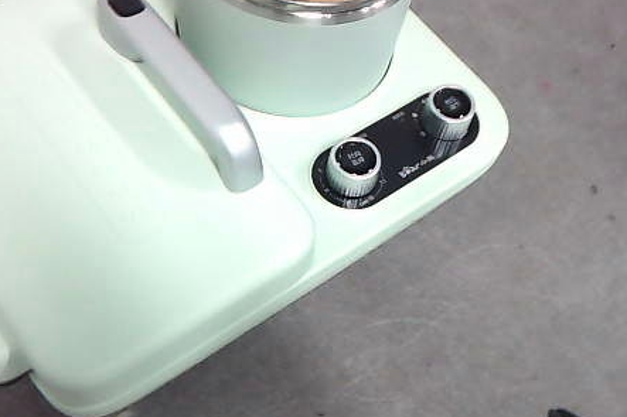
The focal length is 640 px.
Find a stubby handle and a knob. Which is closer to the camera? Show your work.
Stubby handle: pixel (132, 27), depth ~ 35.2 cm
Knob: pixel (355, 161), depth ~ 39.7 cm
Comparison: 35.2 < 39.7
Closer to the camera: stubby handle
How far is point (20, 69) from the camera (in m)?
0.376
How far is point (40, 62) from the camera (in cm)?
38.0
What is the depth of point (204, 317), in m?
0.331
